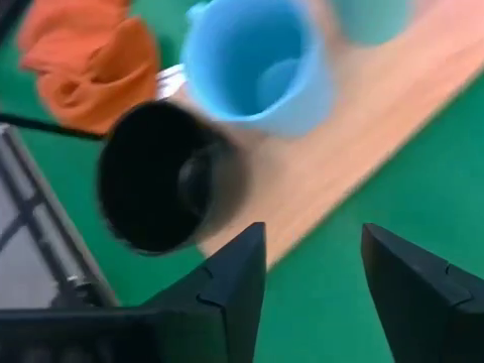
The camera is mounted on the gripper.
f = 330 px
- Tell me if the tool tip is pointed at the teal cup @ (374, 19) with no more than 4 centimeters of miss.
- No.
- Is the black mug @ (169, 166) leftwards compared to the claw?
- Yes.
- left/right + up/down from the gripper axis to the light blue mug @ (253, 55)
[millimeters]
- 42 millimeters left, 59 millimeters up.
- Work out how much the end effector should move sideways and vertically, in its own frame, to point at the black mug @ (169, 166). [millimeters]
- 130 millimeters left, 42 millimeters down.
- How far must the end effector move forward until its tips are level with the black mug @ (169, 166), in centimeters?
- 20.9 centimeters.
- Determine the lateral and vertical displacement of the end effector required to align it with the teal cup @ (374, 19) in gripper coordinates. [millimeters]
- 47 millimeters right, 83 millimeters up.
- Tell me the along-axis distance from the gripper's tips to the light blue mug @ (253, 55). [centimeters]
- 18.5 centimeters.
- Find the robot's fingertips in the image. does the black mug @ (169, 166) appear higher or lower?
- Higher.
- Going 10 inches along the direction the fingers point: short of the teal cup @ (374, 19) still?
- No.
